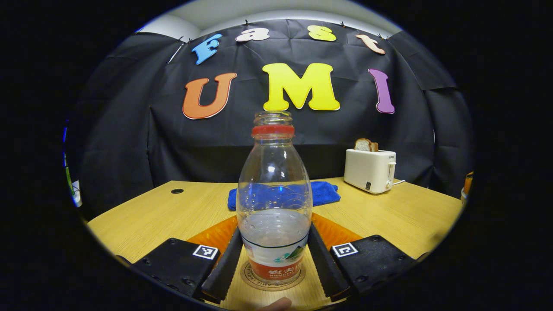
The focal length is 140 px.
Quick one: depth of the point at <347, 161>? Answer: Looks like 53.1 cm.
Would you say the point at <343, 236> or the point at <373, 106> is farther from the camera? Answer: The point at <373, 106> lies farther out.
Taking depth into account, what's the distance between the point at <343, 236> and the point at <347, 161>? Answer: About 51.4 cm, straight-line.
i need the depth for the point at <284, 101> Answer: Its depth is about 54.0 cm.
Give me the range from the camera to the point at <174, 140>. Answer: Roughly 53.9 cm.
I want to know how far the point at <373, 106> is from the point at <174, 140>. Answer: Straight line: 102.8 cm.
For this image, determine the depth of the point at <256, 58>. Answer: 52.6 cm from the camera.
